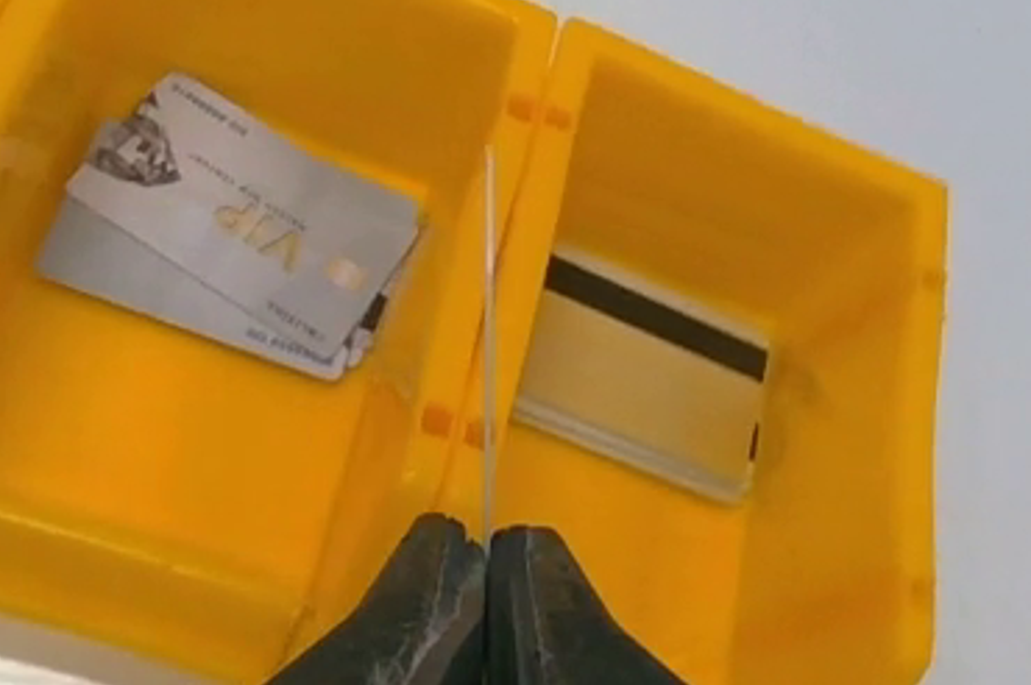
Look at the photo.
How far from the camera would you say the pale credit card near column 263, row 218 is? [millimeters] Tell me briefly. -> Roughly 334 mm.
What's your best estimate of how long the pale credit card near column 263, row 218 is? [millimeters] Tell me briefly. -> I make the pale credit card near column 263, row 218 about 85 mm.
